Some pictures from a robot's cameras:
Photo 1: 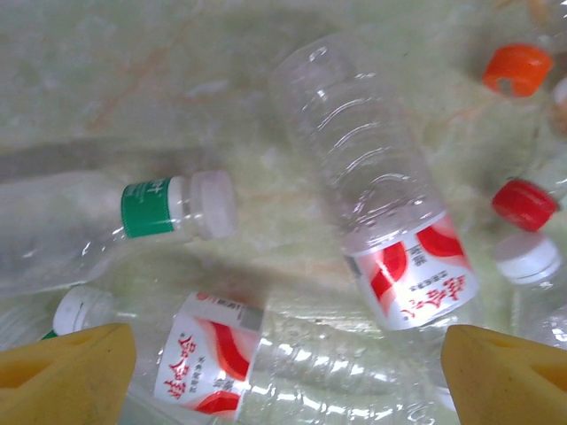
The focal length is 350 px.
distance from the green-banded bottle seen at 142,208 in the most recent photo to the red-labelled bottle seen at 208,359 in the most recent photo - 8.9cm
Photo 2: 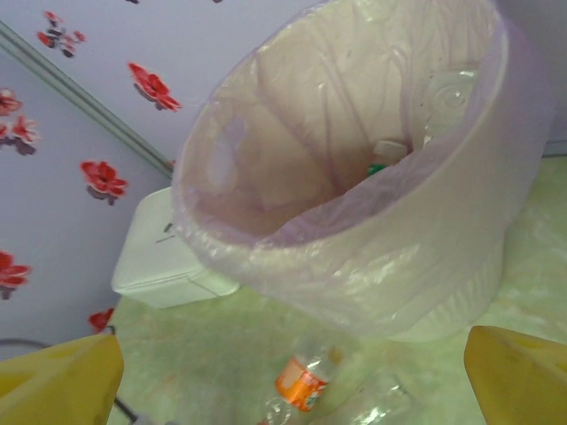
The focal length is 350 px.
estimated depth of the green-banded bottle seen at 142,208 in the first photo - 19.0cm
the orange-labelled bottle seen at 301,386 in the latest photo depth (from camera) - 39.8cm
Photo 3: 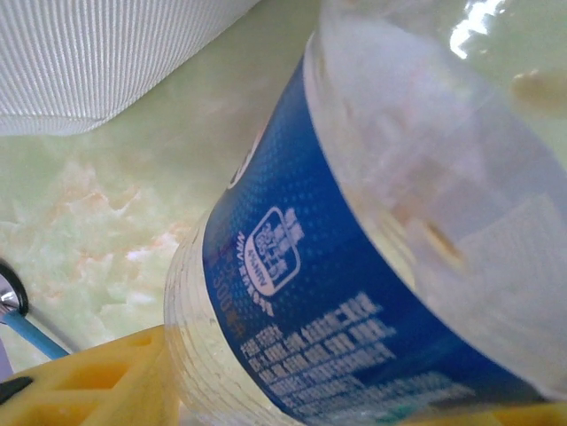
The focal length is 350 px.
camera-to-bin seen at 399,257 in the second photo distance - 18.7cm
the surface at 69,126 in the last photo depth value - 14.5cm
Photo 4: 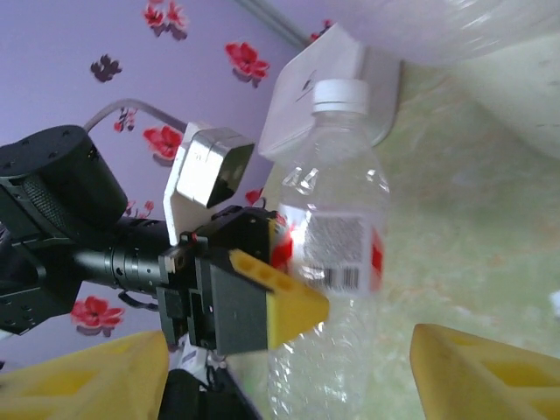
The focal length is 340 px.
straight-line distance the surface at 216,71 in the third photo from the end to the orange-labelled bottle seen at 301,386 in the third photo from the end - 48.4cm
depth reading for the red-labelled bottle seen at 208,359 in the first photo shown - 18.7cm
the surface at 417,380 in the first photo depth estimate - 24.8cm
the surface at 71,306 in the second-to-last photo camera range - 20.6cm
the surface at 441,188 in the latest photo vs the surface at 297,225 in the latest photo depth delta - 21.2cm
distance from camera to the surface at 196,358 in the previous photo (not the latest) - 7.4cm
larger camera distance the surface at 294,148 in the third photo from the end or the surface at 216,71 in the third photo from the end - the surface at 216,71 in the third photo from the end
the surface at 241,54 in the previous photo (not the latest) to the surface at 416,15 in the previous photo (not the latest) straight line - 6.3cm
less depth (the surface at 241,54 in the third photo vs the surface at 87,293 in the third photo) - the surface at 241,54 in the third photo
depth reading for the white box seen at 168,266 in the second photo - 58.4cm
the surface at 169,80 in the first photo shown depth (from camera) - 23.3cm
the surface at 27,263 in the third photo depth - 21.0cm
